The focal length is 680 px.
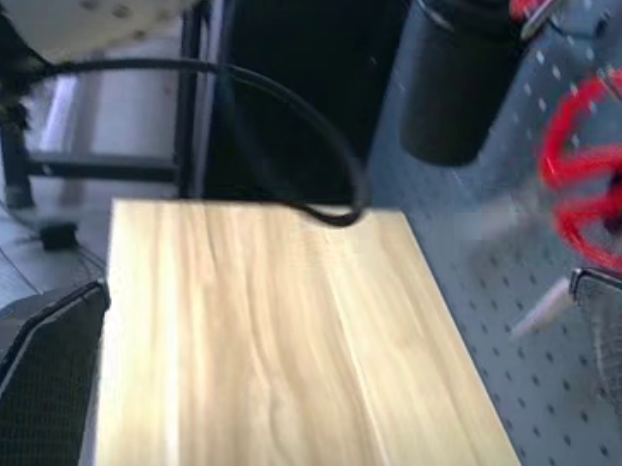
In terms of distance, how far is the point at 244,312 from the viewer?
0.520 m

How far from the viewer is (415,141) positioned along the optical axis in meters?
0.433

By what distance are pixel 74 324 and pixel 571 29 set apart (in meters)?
0.400

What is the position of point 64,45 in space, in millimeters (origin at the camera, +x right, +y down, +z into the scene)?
(-88, -67, 238)

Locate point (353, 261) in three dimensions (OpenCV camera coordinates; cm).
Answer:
(3.7, 2.5, 60.2)

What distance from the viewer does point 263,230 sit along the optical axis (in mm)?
611

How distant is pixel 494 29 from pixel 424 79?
0.170 feet

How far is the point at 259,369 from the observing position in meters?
0.476

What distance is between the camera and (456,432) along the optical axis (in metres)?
0.467

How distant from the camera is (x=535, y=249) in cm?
44.8

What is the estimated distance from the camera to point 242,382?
463 millimetres

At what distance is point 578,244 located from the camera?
0.352m

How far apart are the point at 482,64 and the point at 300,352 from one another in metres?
0.239

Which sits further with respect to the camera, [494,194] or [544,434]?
[494,194]

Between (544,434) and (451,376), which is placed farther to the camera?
(451,376)

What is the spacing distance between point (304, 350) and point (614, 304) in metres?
0.414

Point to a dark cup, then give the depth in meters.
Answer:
(456, 86), 0.397 meters

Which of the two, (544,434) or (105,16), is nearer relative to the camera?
(105,16)
